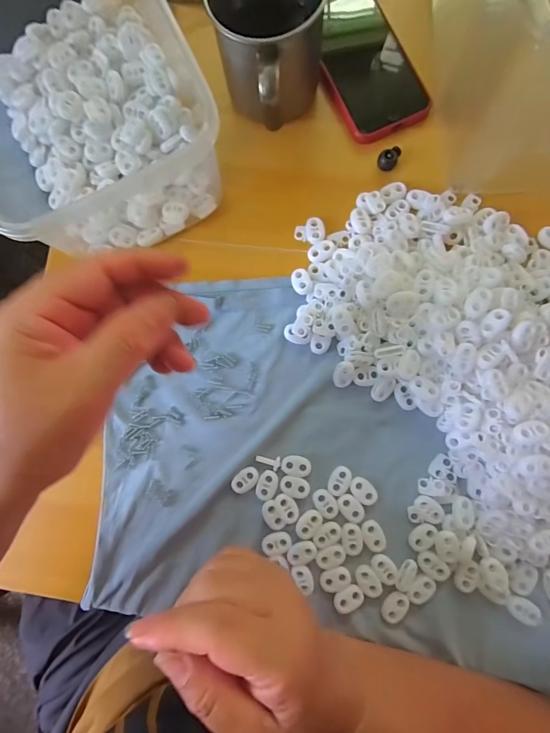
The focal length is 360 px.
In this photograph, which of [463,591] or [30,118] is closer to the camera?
[463,591]

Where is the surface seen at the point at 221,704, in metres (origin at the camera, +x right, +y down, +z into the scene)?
(-0.024, 0.155, 0.162)

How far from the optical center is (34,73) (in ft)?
0.966

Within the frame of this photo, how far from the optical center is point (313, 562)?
0.263 m

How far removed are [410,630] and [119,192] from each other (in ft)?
1.170

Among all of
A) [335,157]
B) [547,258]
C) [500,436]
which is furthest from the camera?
[335,157]

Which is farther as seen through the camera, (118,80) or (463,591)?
(118,80)

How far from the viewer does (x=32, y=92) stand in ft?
0.968

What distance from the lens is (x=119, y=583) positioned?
27.2 cm

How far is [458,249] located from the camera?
27.2cm

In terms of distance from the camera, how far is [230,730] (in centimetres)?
16.1

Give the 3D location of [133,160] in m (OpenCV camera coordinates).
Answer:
(-0.115, -0.167, 0.288)

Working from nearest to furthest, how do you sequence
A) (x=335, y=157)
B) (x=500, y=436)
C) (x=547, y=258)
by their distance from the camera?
(x=500, y=436) → (x=547, y=258) → (x=335, y=157)

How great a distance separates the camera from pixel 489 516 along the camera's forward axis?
249mm

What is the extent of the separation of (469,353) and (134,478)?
26.6 centimetres

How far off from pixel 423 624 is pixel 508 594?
0.208ft

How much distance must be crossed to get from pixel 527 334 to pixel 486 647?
22.4 cm

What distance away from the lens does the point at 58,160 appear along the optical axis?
0.295 m

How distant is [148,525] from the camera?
27.5 cm

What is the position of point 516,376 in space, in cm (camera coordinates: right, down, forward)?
(16.6, 0.7, 24.5)

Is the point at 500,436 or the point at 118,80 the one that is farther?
the point at 118,80

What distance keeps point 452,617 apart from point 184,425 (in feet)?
0.795

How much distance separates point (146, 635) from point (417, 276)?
269mm
